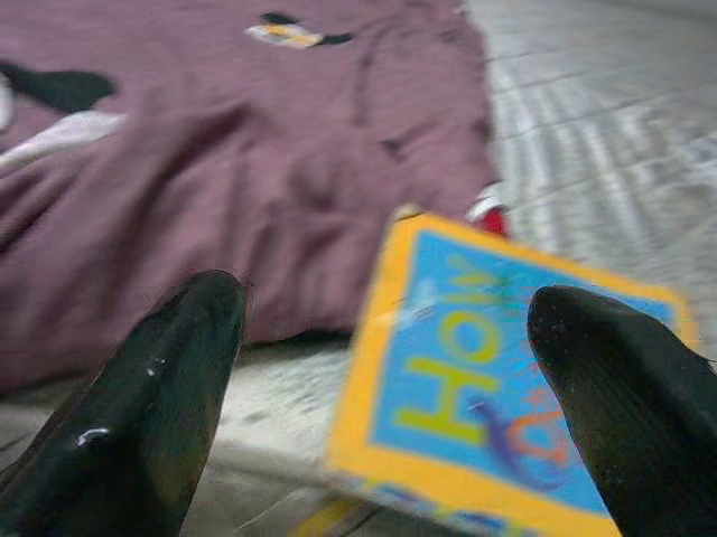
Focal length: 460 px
Prompt: Which is farther away in this picture, the spot at (x=83, y=48) or the spot at (x=525, y=481)?
Response: The spot at (x=83, y=48)

Prompt: Depth to the spot at (x=225, y=166), please. Give it in cm.
Response: 21.9 cm

Prompt: depth of the spot at (x=308, y=86) relative to the spot at (x=607, y=441), how much more
Give it in cm.
Response: 36.8 cm

